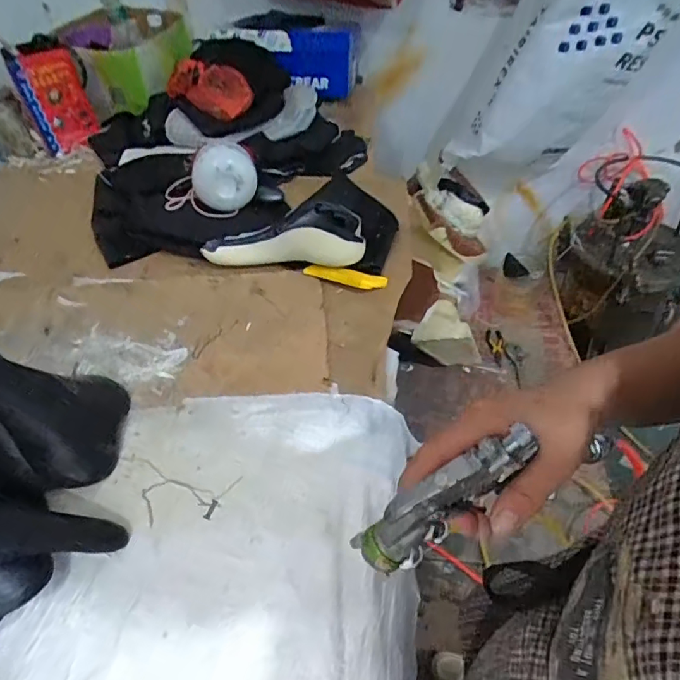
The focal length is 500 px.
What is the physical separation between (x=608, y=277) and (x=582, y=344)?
25.5 centimetres

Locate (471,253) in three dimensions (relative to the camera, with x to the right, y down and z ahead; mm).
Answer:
(357, -235, 1361)

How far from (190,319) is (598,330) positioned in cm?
138.5

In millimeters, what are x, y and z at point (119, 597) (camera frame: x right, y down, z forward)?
(-233, 273, 533)

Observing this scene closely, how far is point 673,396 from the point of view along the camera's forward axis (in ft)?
1.170

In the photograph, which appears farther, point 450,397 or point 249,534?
point 450,397

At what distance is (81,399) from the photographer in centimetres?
61.0

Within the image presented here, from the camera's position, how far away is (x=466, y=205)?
130.4 cm

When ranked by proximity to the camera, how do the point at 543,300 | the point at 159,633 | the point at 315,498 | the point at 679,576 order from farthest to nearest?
the point at 543,300 → the point at 315,498 → the point at 159,633 → the point at 679,576

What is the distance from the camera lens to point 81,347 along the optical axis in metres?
0.727

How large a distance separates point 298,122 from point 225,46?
26.4 cm

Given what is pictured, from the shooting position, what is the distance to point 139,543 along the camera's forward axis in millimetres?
566

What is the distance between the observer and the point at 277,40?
1084 mm

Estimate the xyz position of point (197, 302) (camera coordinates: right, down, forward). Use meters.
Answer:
(-0.217, -0.057, 0.766)

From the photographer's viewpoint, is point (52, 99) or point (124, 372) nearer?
point (124, 372)

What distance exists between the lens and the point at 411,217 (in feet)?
4.379

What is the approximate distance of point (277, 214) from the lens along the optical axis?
87.4 cm

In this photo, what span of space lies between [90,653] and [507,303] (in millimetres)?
1583

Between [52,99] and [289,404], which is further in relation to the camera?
[52,99]

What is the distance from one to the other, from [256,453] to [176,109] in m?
0.734

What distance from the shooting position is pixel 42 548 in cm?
51.7

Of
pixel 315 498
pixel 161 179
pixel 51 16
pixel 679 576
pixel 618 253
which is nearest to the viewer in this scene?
pixel 679 576

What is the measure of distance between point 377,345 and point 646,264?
1170mm
